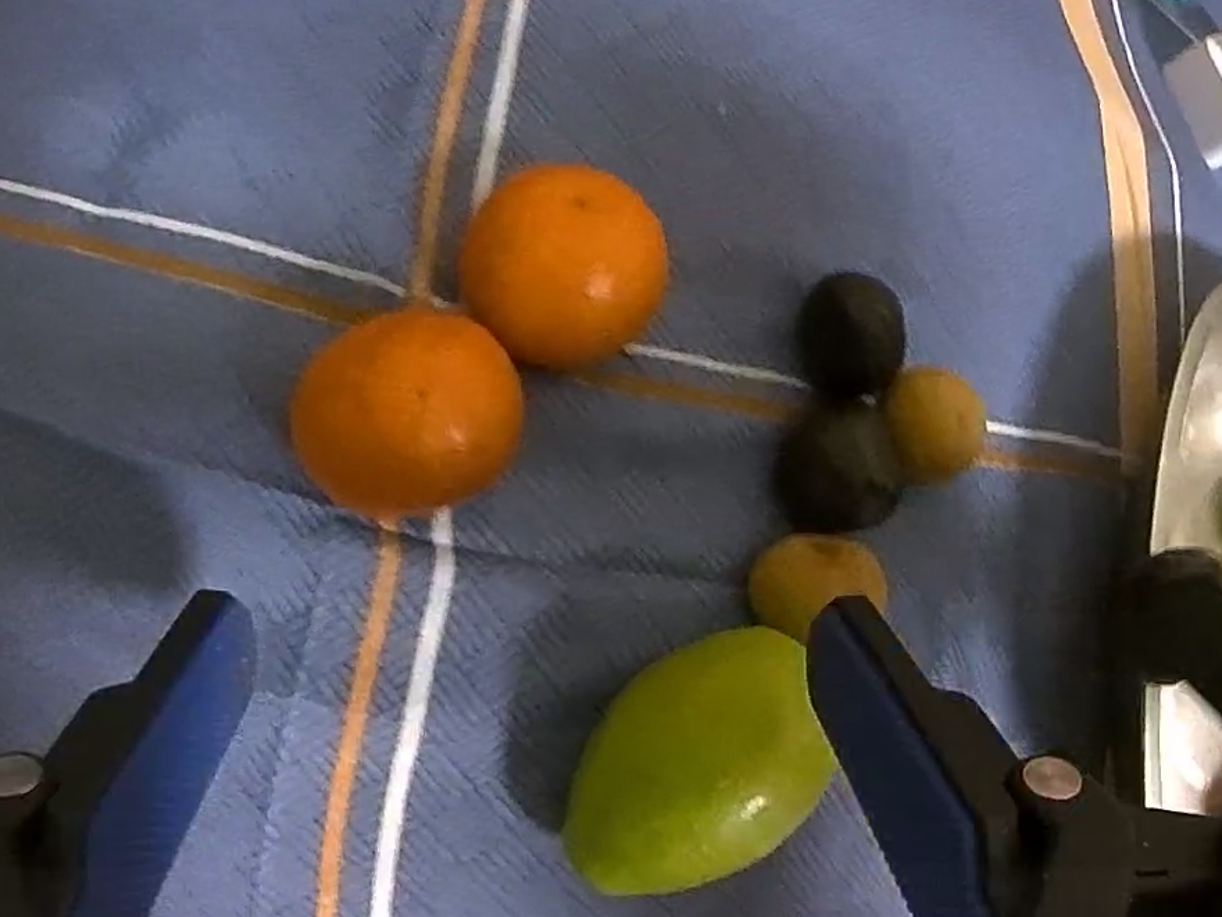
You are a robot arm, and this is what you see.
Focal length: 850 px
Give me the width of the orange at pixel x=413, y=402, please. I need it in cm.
About 4 cm.

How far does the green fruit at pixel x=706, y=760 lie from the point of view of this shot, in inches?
About 5 in from the camera.

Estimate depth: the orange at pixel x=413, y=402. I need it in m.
Maybe 0.12 m.

